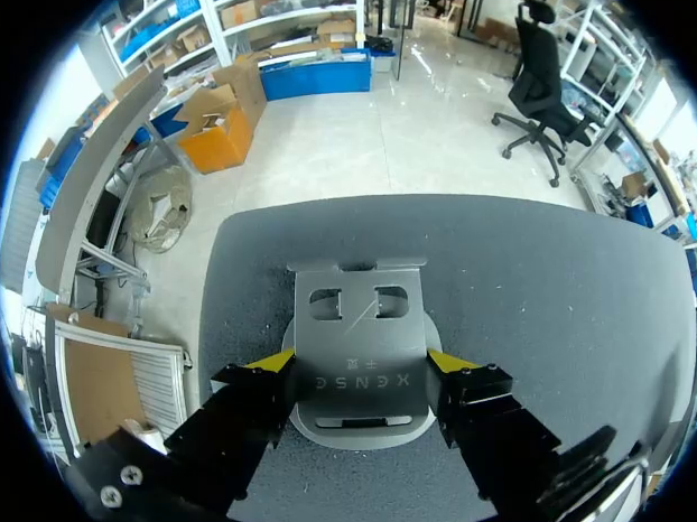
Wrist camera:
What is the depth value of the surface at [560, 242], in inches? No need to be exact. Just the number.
5
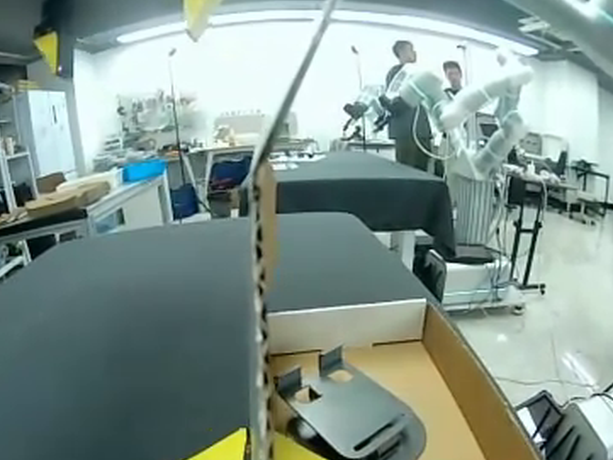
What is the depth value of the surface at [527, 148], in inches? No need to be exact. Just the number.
202
